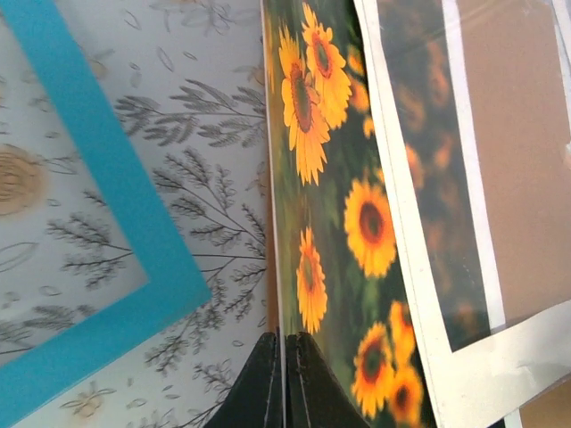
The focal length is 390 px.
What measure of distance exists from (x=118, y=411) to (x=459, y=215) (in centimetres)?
23.7

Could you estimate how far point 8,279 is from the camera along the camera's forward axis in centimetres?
15.0

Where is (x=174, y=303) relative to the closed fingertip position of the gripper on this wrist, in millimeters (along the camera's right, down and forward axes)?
(-46, 3, 64)

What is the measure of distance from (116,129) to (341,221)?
12.5 cm

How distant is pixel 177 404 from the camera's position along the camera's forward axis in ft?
0.565

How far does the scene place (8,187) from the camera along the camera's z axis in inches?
6.10

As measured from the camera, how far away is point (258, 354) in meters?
0.077

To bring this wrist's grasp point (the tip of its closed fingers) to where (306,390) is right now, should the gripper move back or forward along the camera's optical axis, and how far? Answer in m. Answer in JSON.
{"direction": "back", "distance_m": 0.031}

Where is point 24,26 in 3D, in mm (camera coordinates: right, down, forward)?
(-105, -76, 152)

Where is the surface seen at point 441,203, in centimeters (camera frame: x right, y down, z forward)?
(10.6, -0.7, 26.3)

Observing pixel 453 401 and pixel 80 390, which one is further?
pixel 453 401

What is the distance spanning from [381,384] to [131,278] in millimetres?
147

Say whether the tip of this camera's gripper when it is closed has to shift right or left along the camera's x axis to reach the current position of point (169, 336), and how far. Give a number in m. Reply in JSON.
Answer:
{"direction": "left", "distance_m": 0.053}

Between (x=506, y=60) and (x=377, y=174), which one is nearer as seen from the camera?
(x=377, y=174)

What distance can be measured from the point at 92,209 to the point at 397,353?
0.181 m

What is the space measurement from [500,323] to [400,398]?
103 mm

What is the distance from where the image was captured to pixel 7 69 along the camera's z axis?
0.528 ft

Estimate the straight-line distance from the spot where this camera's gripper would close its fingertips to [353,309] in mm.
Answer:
127

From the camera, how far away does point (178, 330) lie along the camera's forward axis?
17.7 centimetres

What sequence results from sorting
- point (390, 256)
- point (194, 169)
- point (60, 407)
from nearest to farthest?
point (60, 407)
point (194, 169)
point (390, 256)

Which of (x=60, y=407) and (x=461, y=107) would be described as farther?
(x=461, y=107)

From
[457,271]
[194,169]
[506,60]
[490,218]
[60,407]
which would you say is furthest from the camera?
[506,60]

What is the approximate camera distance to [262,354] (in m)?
0.077

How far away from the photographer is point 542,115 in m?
0.343

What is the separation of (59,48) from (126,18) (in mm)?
46

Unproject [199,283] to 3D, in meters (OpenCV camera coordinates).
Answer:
(-0.037, 0.030, 0.165)

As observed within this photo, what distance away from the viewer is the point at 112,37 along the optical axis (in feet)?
0.603
